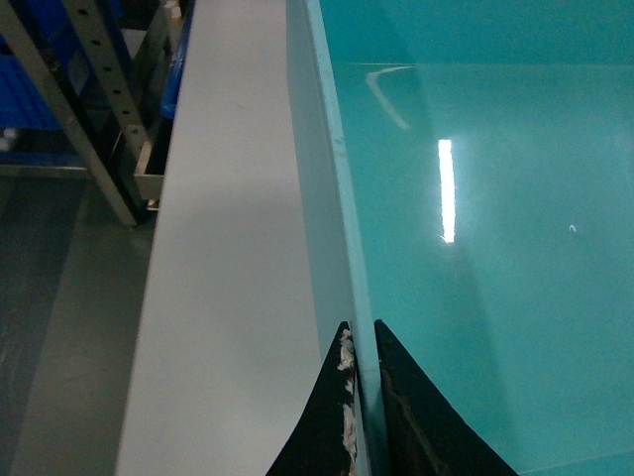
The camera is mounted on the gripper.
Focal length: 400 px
Input: Which is closer: pixel (401, 134), pixel (542, 417)?
Options: pixel (401, 134) | pixel (542, 417)
Output: pixel (542, 417)
Input: Which is closer: pixel (236, 243), pixel (484, 197)?
Options: pixel (484, 197) | pixel (236, 243)
Output: pixel (484, 197)
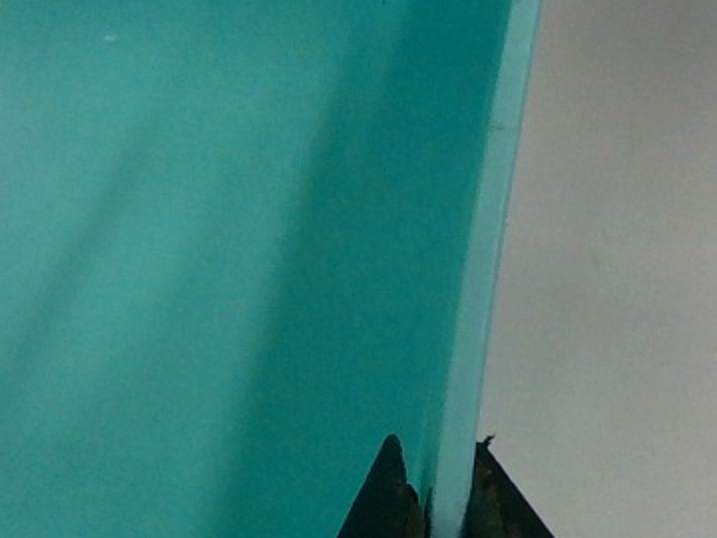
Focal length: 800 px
Input: Which is closer: pixel (594, 285), pixel (678, 531)?
Options: pixel (594, 285) | pixel (678, 531)
Output: pixel (678, 531)
Input: Which is closer: pixel (337, 331), pixel (668, 523)?
Options: pixel (668, 523) | pixel (337, 331)
Output: pixel (337, 331)
